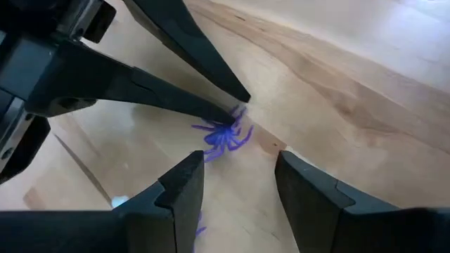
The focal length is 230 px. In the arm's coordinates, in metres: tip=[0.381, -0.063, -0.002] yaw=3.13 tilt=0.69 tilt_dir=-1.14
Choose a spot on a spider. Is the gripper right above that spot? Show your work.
Spider: at (224, 135)
Where the gripper would land: (246, 165)
Offset right in the picture ≈ -0.011 m
Offset up in the picture ≈ 0.015 m
Picture right, in the arm's axes = (cos(yaw), sin(yaw)) = (cos(3.13), sin(3.13)) = (-1.000, 0.012)
Picture up, in the arm's axes = (-sin(yaw), cos(yaw)) = (-0.012, -1.000)
Move = offset right × picture right + offset up × picture up = -0.011 × (-1.000, 0.012) + 0.015 × (-0.012, -1.000) = (0.011, -0.015) m
Goal = tip + move = (0.381, -0.063) + (0.011, -0.015) = (0.392, -0.078) m
Distance to move = √(0.011² + (-0.015)²) = 0.019 m
Lined up (within 0.02 m)? 0.019 < 0.02, so yes
